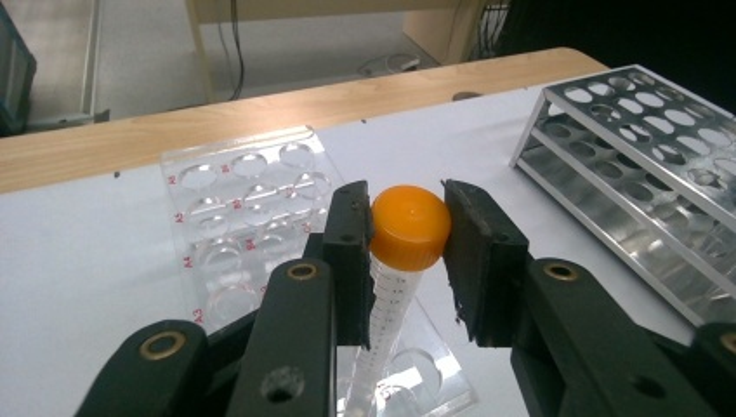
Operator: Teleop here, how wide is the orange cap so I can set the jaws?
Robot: To grasp the orange cap, the gripper must open about 17 mm.
